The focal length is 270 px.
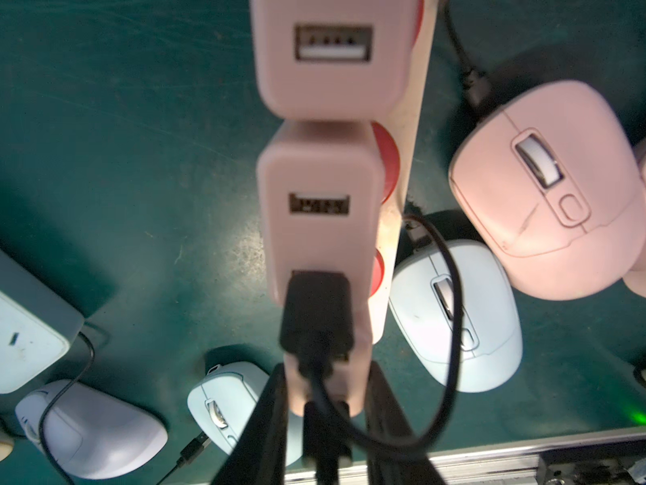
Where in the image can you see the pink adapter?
(315, 176)

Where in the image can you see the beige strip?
(407, 126)

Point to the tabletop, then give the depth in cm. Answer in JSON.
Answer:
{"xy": [101, 126], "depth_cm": 12.1}

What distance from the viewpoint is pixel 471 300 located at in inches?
5.18

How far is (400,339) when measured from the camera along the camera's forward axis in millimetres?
190

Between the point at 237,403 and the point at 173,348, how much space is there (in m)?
0.059

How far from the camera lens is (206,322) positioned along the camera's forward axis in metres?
0.183

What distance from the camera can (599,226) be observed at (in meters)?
0.106

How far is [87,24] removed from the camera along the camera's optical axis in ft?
0.336

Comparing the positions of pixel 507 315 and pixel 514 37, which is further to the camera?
pixel 507 315

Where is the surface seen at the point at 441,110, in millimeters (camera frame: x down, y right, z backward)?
(-54, 52, -118)

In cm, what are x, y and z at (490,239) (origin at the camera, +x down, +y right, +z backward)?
(-0.2, 7.5, -12.2)

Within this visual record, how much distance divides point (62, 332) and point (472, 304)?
22.5 centimetres

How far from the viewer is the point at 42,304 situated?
6.06 inches

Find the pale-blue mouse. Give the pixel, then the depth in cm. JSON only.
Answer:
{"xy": [478, 335], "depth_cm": 13.8}

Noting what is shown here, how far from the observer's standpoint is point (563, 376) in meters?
0.209

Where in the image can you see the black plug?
[317, 311]

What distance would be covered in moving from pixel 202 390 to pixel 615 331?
0.279 meters

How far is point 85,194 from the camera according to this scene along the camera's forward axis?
5.42 inches

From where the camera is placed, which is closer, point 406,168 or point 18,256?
point 406,168

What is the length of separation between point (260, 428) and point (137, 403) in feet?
0.763

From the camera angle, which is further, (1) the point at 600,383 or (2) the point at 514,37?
(1) the point at 600,383
